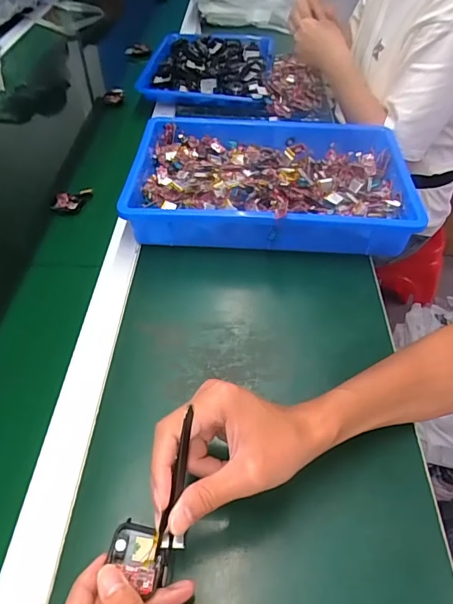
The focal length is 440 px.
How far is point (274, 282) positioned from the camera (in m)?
0.549

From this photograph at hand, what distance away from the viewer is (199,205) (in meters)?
0.570

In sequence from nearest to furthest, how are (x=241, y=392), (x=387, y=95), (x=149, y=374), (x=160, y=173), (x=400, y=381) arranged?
1. (x=241, y=392)
2. (x=400, y=381)
3. (x=149, y=374)
4. (x=160, y=173)
5. (x=387, y=95)

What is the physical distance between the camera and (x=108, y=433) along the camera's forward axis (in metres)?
0.403

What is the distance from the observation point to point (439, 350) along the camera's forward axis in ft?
1.343

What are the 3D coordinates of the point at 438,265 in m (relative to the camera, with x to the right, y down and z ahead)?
(0.501, -0.085, 1.048)

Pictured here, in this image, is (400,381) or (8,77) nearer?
(400,381)

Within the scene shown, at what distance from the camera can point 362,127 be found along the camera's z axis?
0.662m

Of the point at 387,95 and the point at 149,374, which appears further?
the point at 387,95

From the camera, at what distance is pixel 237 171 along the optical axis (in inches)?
23.28

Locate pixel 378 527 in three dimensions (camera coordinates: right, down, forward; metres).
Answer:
(0.123, 0.182, 0.359)

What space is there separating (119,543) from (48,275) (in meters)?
0.333

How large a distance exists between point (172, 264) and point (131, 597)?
0.370 m

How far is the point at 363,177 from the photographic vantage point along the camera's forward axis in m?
0.609

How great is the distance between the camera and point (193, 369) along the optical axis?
0.454 meters

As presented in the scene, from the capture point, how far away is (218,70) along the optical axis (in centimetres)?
85.9

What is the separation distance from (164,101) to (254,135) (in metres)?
0.234

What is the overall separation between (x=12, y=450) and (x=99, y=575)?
8.46 inches

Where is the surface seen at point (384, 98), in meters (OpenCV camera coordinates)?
(0.276, -0.357, 0.775)

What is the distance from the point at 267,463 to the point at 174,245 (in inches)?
13.43

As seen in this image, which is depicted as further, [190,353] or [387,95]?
[387,95]

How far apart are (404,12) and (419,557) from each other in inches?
30.70

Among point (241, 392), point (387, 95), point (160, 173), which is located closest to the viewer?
point (241, 392)
